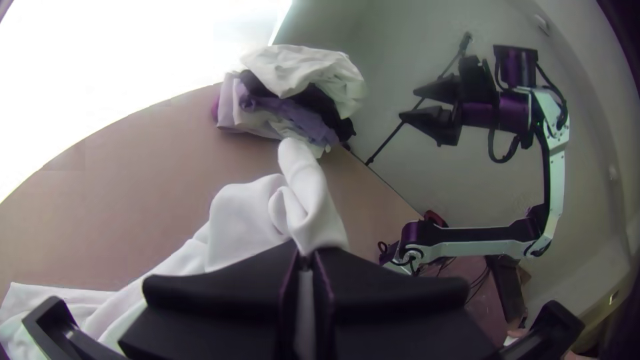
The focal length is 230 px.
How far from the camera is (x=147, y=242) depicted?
29.4 centimetres

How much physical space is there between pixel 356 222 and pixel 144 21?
0.76m

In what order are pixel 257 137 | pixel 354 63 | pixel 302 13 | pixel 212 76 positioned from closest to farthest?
pixel 257 137 < pixel 212 76 < pixel 302 13 < pixel 354 63

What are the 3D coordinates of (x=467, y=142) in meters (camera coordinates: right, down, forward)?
(1.174, -0.304, 1.333)

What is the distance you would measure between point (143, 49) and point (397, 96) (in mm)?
1678

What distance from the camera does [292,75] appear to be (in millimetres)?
427

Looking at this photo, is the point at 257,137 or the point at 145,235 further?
the point at 257,137

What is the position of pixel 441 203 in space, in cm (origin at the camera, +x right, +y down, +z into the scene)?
(115.8, 15.4, 168.3)

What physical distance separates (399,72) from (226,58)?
4.260 ft

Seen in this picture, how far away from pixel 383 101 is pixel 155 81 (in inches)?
63.30

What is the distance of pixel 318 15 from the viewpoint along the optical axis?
1.04 m

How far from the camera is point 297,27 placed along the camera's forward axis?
3.260ft

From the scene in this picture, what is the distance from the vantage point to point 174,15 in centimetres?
44.1

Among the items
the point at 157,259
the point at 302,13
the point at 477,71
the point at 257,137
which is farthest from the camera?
the point at 302,13

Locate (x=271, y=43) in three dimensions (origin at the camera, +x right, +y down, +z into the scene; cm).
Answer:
(-14.8, -64.9, 91.0)

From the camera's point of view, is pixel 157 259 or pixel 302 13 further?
pixel 302 13

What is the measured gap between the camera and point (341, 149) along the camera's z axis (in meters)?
0.67

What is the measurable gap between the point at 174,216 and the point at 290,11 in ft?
3.24

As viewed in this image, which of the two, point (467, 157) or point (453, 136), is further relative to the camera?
point (467, 157)

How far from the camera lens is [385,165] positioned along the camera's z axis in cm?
184.5

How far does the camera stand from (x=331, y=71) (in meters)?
0.47

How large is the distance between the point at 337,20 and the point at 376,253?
1.44m

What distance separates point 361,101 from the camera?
521 mm
